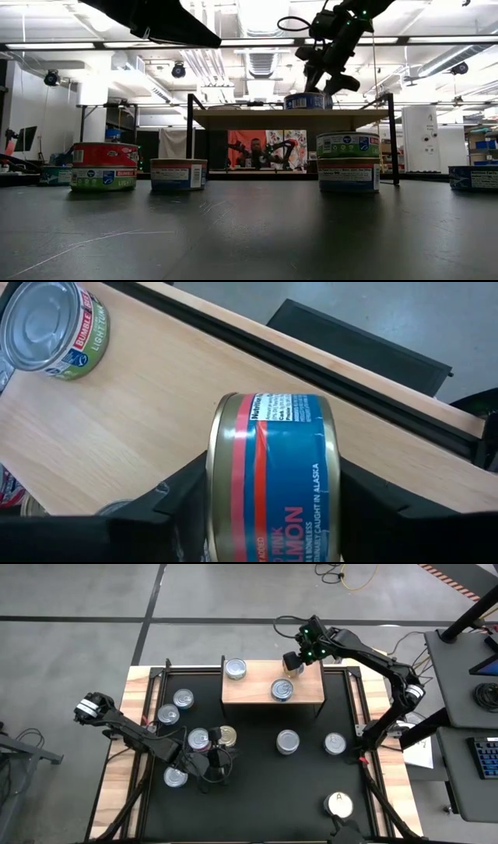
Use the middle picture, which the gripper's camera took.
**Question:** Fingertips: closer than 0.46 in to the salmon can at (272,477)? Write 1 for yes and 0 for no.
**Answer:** 0

